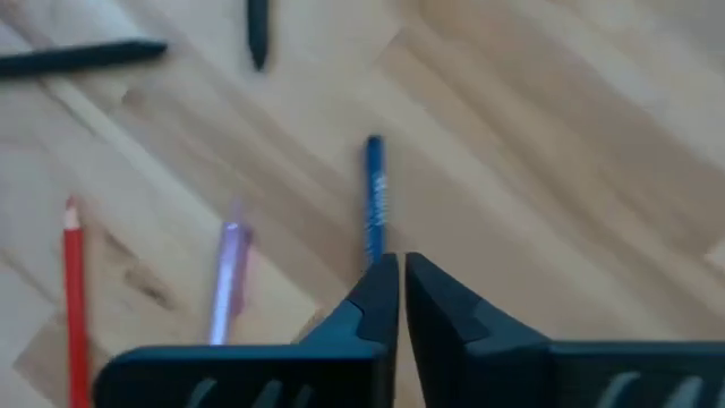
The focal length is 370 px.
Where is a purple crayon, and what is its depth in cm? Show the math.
Position in the image: (229, 266)
Edges: (216, 279), (243, 283)
Size in the image = √((243 − 216)² + (283 − 279)²) = 27 px
Actual size ≈ 1.3 cm
Distance = focal length × actual size / size in the image = 370 × 1.3 / 27 = 17.8 cm
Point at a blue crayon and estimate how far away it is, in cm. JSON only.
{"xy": [374, 197], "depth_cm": 17.2}
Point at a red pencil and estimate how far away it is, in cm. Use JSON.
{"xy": [74, 285], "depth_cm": 18.5}
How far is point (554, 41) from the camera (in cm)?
16.6
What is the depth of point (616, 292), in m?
0.164
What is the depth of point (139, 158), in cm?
18.4
